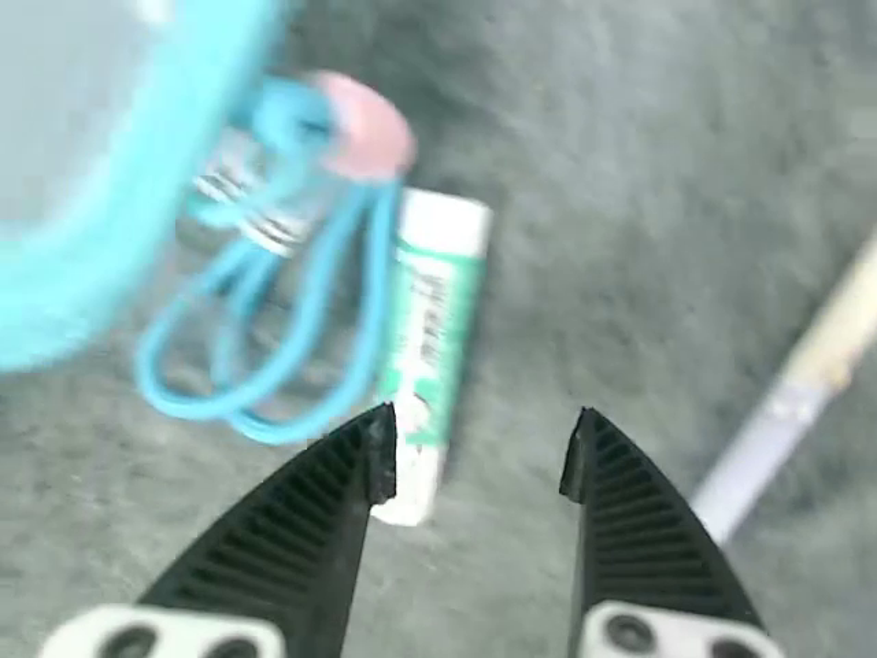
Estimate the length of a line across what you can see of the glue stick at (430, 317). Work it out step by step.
Actual size ≈ 8.7 cm
Endpoints: (400, 524), (448, 197)
Size in pixels = √((448 - 400)² + (524 - 197)²) = 331 px
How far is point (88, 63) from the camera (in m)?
0.145
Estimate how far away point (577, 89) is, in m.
0.151
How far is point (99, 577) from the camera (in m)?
0.179
